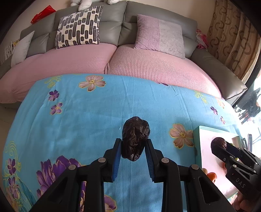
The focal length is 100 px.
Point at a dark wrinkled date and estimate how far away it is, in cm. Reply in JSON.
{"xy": [134, 138], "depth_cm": 11.2}
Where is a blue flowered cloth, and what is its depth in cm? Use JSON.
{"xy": [81, 122], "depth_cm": 21.4}
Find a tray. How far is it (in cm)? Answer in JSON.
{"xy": [207, 156], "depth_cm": 20.4}
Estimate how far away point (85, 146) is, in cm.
18.5
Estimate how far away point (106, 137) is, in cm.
20.5
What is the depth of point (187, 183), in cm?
5.9
